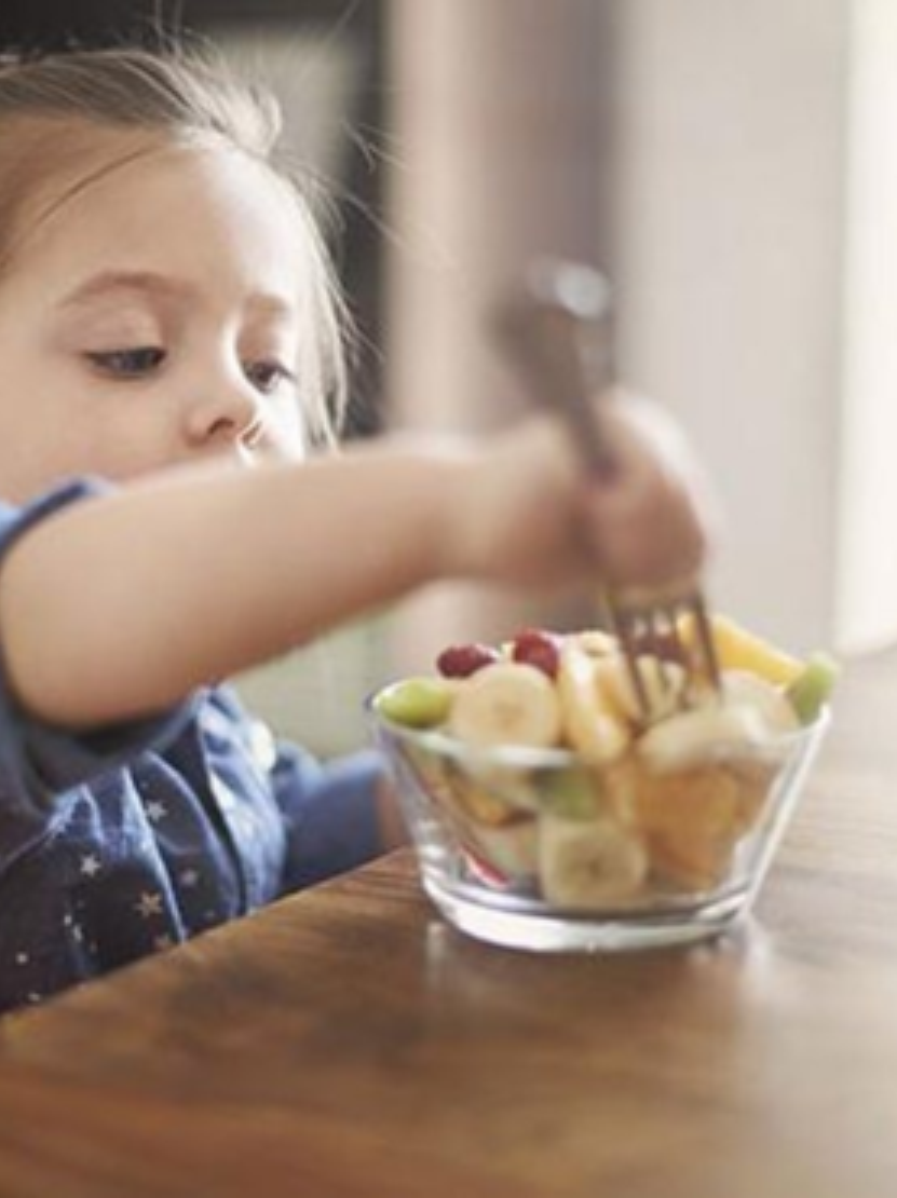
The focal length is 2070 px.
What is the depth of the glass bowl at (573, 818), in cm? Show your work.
Endpoints: (374, 722), (831, 719)
True size ≈ 14.4 cm
Size in pixels = sqrt((831 - 374)^2 + (722 - 719)^2) = 457 px
Depth = focal length * true size / size in pixels = 2070 * 14.4 / 457 = 65.2 cm
